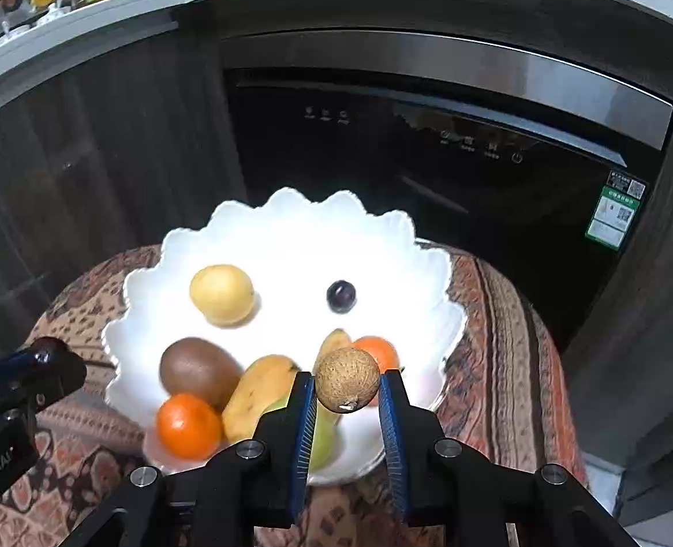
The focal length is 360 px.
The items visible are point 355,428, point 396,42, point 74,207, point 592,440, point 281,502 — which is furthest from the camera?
point 592,440

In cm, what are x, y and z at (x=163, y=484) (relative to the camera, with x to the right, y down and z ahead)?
(-3.9, 4.6, 6.2)

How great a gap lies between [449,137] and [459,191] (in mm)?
68

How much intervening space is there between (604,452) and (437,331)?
0.615 m

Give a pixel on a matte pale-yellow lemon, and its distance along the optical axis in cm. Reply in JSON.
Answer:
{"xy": [222, 294], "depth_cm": 29.3}

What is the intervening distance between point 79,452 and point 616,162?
57.1 centimetres

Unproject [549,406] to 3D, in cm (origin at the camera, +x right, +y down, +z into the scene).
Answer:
(17.4, 10.7, 23.8)

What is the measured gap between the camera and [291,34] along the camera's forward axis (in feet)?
1.233

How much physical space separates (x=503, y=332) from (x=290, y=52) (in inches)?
16.30

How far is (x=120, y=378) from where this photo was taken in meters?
0.224

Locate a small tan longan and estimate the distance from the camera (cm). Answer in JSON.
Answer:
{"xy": [347, 380], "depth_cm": 11.0}

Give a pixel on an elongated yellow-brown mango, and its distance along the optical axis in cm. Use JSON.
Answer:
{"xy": [255, 392], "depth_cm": 23.1}

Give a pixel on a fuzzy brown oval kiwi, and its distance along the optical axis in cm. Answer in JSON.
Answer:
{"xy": [197, 367], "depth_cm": 23.7}

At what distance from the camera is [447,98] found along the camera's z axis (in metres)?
0.336

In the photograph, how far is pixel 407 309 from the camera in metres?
0.289

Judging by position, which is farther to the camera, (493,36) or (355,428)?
(493,36)

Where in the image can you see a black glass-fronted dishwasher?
[456,150]

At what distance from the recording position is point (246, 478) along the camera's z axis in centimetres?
6.7

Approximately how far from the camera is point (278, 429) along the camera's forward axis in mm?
86

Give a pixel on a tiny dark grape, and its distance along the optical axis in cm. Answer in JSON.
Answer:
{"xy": [341, 294], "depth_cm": 31.0}

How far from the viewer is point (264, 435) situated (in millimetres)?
84

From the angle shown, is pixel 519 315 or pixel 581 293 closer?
pixel 519 315

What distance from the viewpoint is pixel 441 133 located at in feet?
1.187
